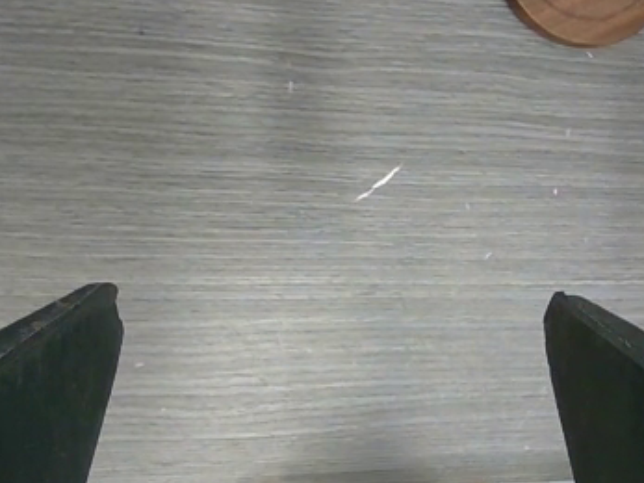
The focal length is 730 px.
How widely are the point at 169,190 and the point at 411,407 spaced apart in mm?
145

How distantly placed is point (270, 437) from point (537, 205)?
0.159 metres

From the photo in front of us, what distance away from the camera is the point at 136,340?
308 mm

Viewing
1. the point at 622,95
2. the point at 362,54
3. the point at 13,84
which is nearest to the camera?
the point at 13,84

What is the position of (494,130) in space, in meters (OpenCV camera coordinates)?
(0.077, -0.049, 0.320)

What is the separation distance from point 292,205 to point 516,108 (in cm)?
10.9

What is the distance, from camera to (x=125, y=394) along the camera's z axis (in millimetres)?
310

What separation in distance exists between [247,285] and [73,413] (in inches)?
7.36

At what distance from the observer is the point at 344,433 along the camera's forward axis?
33.0cm

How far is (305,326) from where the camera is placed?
0.319m

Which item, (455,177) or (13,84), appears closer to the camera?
(13,84)

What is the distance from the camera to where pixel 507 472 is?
348mm

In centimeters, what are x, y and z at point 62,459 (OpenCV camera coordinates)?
(-4.3, 3.6, 12.2)

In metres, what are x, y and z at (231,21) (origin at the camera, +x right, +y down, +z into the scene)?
(-0.037, -0.089, 0.294)

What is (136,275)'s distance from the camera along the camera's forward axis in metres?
0.304

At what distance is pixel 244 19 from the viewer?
29.5 cm

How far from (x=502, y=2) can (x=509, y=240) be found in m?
0.105

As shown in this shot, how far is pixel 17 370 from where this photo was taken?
104mm

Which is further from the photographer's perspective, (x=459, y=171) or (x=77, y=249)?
(x=459, y=171)

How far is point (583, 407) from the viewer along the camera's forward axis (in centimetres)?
12.7

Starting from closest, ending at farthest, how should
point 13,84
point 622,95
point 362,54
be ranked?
point 13,84 → point 362,54 → point 622,95

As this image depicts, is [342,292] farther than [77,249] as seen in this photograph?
Yes
